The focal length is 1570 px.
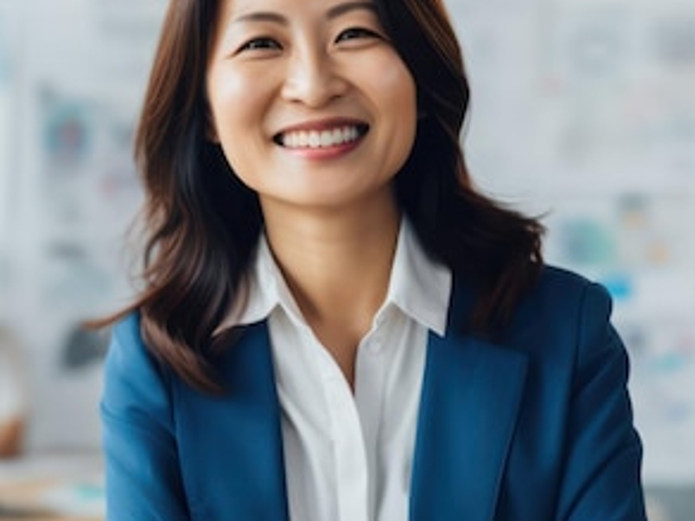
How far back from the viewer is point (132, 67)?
5.07 metres

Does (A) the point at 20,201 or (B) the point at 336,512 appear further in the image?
(A) the point at 20,201

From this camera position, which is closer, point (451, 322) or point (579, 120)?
point (451, 322)

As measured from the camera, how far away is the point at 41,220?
5.03m

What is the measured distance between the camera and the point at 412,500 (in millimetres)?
1491

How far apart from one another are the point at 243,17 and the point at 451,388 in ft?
1.35

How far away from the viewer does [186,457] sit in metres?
1.52

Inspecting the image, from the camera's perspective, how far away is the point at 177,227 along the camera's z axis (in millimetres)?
1667

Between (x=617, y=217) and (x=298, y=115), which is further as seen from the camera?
(x=617, y=217)

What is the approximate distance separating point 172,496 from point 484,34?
3655 millimetres

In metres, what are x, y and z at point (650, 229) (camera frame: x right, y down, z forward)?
(0.95, -0.10, 4.94)

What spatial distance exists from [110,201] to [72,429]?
755 millimetres

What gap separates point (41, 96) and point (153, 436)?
3.66 m

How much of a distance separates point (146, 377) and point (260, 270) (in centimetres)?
17

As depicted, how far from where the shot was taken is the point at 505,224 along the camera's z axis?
1.66 metres

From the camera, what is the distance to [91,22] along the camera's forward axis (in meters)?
5.05

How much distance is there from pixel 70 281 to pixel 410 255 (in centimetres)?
355

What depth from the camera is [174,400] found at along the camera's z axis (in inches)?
60.9

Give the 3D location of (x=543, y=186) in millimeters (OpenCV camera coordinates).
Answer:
(619, -232, 4956)

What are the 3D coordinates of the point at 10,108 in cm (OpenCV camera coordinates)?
(-108, -49, 504)

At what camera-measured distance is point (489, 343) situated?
1558 mm
